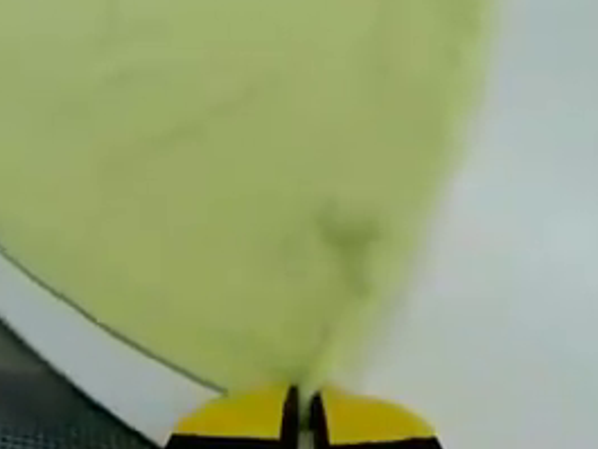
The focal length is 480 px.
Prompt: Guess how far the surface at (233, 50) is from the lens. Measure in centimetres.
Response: I'd estimate 16.6cm.

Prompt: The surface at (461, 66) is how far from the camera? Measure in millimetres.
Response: About 147mm.

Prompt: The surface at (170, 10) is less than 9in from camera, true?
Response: yes

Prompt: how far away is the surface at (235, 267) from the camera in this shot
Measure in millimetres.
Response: Close to 140mm.

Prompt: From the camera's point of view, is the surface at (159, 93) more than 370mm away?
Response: no

